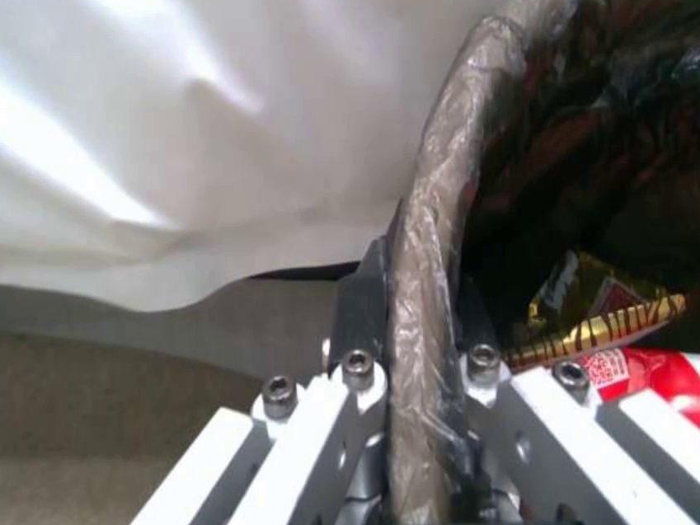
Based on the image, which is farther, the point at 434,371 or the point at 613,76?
the point at 613,76

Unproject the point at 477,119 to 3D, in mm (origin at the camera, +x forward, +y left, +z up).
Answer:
(117, -38, 32)

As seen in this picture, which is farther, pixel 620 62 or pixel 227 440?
pixel 620 62

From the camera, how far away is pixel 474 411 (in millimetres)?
96

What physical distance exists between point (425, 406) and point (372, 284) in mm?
36

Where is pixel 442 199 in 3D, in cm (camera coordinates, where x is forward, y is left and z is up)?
(11.1, -2.6, 1.3)

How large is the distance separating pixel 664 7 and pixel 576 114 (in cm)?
3.9

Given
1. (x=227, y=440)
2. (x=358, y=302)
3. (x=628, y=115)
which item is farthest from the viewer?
(x=628, y=115)

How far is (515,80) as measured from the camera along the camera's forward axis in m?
0.129

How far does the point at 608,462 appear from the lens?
2.63 inches

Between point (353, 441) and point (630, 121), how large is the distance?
0.540 ft

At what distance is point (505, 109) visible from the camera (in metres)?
0.130

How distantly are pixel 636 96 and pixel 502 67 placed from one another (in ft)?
0.274

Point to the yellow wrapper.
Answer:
[604,321]

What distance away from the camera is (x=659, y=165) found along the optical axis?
0.181m

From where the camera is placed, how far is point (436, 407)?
0.310 feet

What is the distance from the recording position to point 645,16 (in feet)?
0.472

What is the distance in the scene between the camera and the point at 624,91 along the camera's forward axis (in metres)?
0.163
